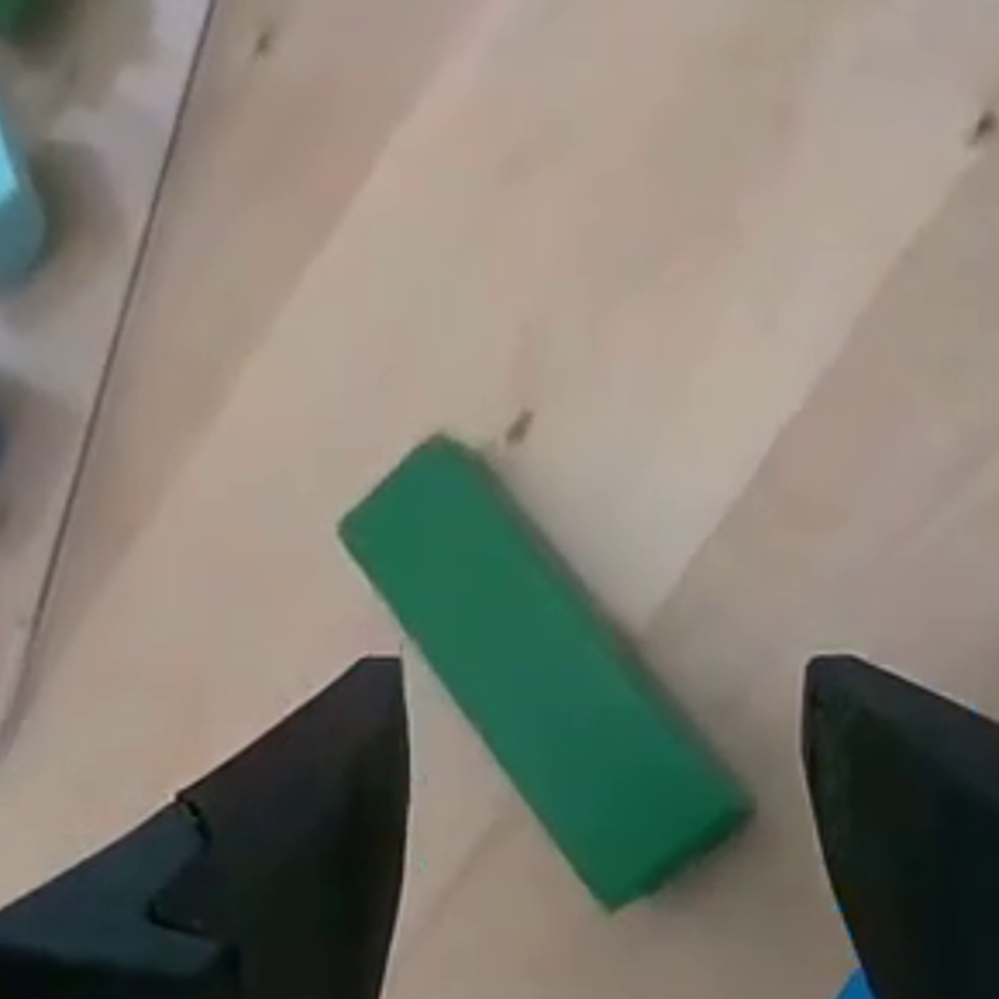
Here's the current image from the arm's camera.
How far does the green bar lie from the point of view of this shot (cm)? 17.0 cm.
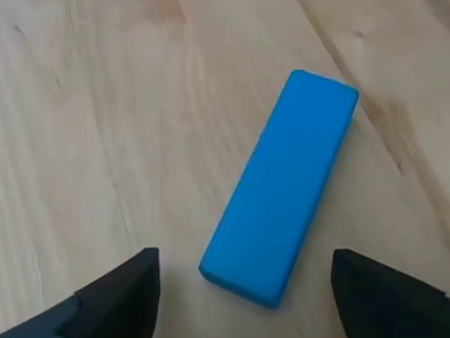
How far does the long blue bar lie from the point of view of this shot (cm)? 11.0 cm.
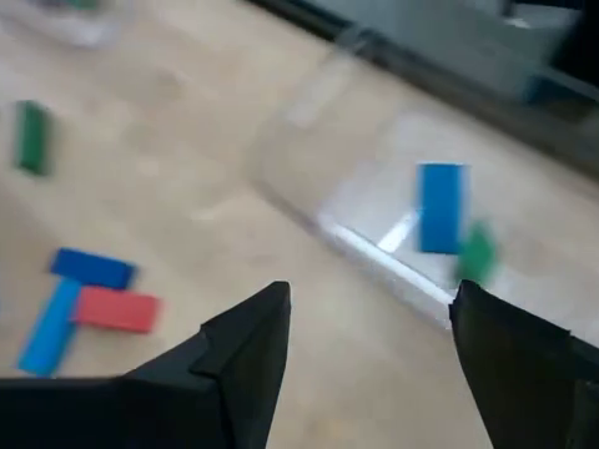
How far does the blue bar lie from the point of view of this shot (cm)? 30.1 cm.
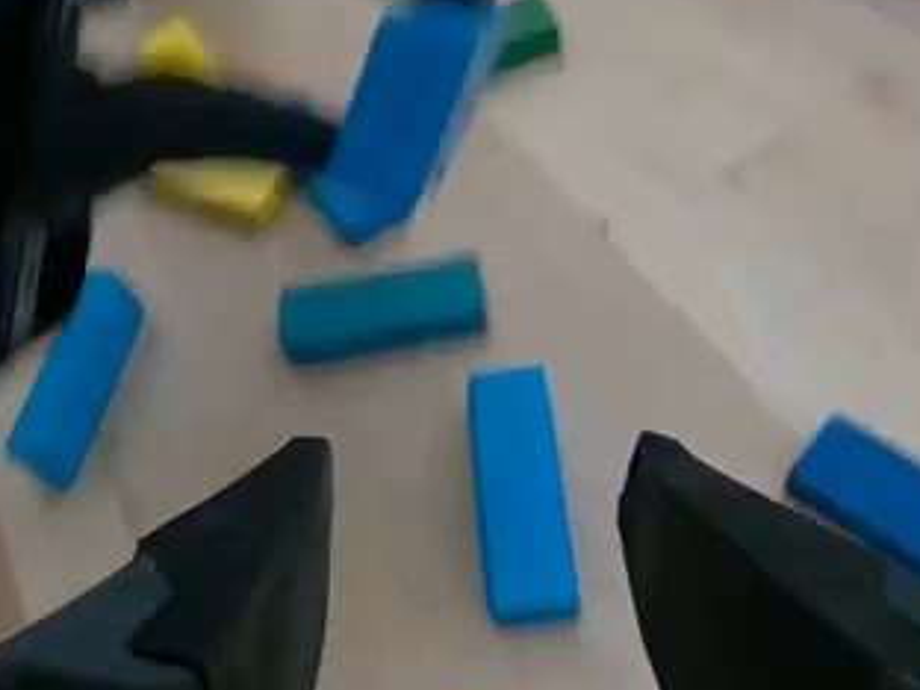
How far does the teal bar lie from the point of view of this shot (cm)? 32.8 cm.
